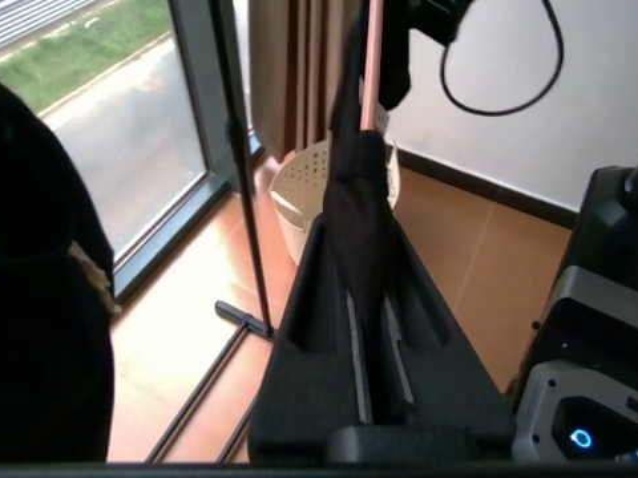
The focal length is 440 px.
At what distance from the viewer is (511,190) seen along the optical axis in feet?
5.373

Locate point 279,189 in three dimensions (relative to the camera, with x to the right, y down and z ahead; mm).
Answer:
(-118, -152, 1319)

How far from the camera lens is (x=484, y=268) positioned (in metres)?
1.524

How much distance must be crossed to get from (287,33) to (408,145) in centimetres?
66.2

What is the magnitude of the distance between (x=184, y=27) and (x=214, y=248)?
2.495 ft

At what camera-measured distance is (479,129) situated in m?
1.511

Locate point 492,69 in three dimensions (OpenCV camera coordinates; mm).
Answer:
(538, -526, 1331)

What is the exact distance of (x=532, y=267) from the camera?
1.533 meters

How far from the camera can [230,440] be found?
116.8 centimetres

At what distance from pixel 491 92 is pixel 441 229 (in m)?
0.503

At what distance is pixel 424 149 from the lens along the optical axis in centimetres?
165.5

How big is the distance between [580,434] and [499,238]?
49.91 inches

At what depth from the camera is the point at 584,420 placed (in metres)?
0.424

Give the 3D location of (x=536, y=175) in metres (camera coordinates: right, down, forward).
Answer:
(0.796, -0.232, 1.571)

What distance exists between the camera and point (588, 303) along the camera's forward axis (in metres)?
0.479

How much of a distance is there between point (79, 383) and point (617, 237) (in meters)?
0.623

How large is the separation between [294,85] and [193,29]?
0.415m

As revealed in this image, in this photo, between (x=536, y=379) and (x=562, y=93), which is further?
(x=562, y=93)

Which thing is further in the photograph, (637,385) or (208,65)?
(208,65)

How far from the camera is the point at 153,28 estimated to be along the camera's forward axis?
1.022 m
